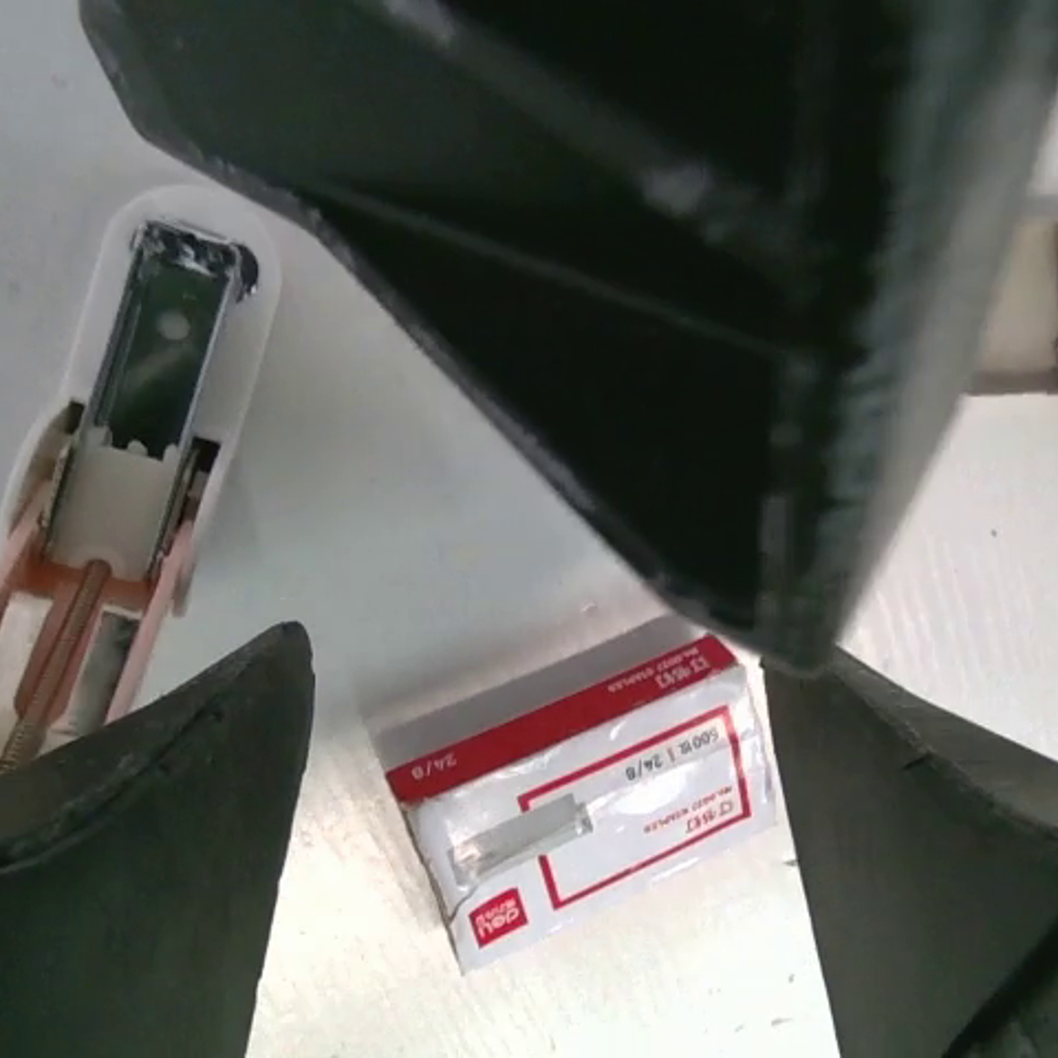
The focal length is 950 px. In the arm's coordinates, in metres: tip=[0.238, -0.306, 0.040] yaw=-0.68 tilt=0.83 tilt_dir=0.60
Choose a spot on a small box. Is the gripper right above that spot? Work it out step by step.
Small box: at (574, 783)
Where the gripper would land: (490, 614)
Offset right in the image ≈ 0.010 m
Offset up in the image ≈ -0.029 m
Image right, in the arm's axes = (cos(yaw), sin(yaw)) = (cos(-0.68), sin(-0.68)) = (0.778, -0.629)
Image up, in the arm's axes = (-sin(yaw), cos(yaw)) = (0.629, 0.778)
Move = offset right × image right + offset up × image up = 0.010 × (0.778, -0.629) + (-0.029) × (0.629, 0.778) = (-0.010, -0.029) m
New position = tip + move = (0.238, -0.306) + (-0.010, -0.029) = (0.228, -0.335) m
Distance to move = √((-0.010)² + (-0.029)²) = 0.031 m
Lined up (within 0.02 m)? 0.031 ≥ 0.02, so no
